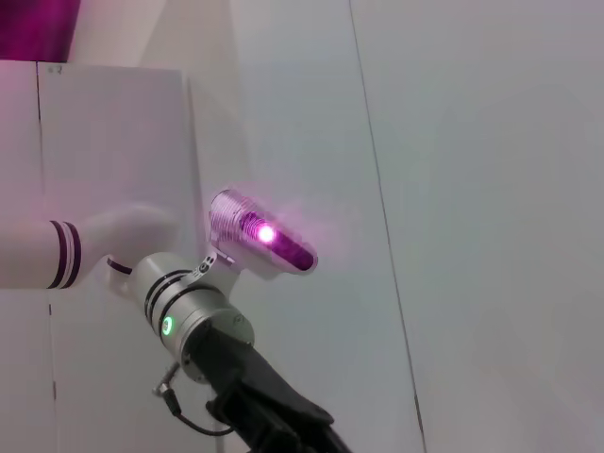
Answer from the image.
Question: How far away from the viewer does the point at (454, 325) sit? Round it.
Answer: 0.7 m

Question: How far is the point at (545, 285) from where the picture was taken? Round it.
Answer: 0.6 m

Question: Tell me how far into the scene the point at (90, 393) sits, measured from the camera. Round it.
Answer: 1.3 m

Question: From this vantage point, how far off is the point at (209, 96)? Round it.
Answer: 1.3 m

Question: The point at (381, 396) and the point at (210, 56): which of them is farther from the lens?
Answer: the point at (210, 56)

